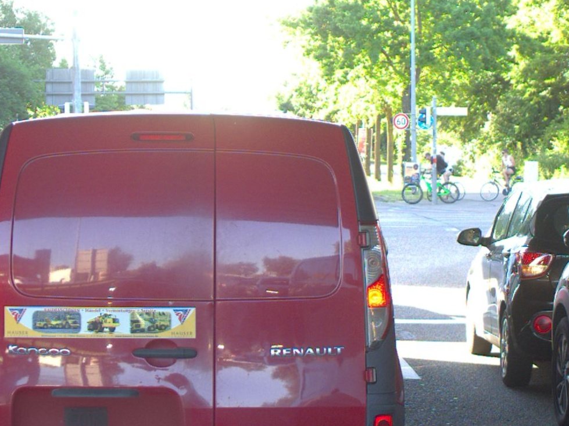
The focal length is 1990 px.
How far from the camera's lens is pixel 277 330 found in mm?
7289

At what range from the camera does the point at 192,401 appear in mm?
7230

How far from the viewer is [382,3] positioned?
7538 cm

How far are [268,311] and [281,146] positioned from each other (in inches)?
23.9

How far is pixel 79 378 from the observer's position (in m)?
7.23

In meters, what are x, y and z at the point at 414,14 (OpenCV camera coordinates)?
(5.03, -7.66, 77.66)

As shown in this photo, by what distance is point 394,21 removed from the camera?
247 feet

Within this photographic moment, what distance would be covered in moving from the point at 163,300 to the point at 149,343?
0.17 m

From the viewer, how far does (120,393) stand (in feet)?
23.9

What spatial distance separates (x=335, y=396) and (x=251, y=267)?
566mm

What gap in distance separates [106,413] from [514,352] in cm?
831

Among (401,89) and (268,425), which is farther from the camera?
(401,89)

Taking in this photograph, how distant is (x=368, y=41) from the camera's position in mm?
79374

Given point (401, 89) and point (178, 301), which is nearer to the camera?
point (178, 301)

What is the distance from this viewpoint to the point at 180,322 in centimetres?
725

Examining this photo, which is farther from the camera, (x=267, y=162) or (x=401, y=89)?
(x=401, y=89)

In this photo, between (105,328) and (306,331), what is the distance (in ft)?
2.42

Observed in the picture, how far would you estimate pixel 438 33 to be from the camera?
76434 mm

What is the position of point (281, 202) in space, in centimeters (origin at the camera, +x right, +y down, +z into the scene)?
(-1, -4, 731)

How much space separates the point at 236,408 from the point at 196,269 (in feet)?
1.74

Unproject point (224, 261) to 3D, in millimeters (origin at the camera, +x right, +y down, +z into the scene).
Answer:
(-220, 176, 7277)
